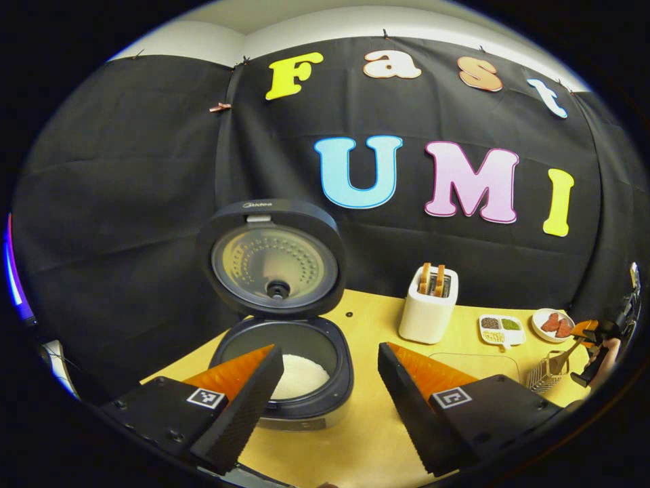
Give me the range from the camera to pixel (x=341, y=234). Use cm. A rough figure will do.
84
At what distance from the camera does the rice cooker located at (x=306, y=378) appear? Use cm. A rough figure will do.
33
distance from the rice cooker located at (x=306, y=378) to pixel (x=443, y=224)? Use cm. A rough figure will do.
68
